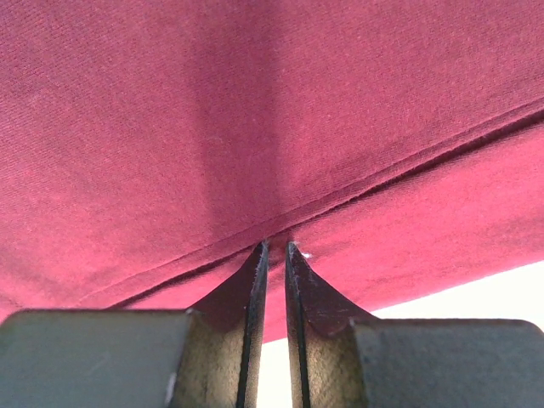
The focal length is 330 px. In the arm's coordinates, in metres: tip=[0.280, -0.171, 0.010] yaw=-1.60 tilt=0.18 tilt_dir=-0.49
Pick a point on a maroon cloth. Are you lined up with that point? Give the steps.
Maroon cloth: pixel (178, 132)
Where the gripper would land: (275, 252)
Error right in the image ≈ -0.031 m
Error up in the image ≈ 0.063 m
Image right, in the arm's axes = (cos(yaw), sin(yaw)) = (cos(-1.60), sin(-1.60)) = (-0.029, -1.000)
Image up, in the arm's axes = (-sin(yaw), cos(yaw)) = (1.000, -0.029)
Move = error right * image right + error up * image up = -0.031 * (-0.029, -1.000) + 0.063 * (1.000, -0.029) = (0.064, 0.029) m
New position = tip + move = (0.280, -0.171) + (0.064, 0.029) = (0.344, -0.142) m
Distance to move = sqrt(0.064^2 + 0.029^2) = 0.070 m
Lined up (within 0.02 m)? 0.070 >= 0.02, so no
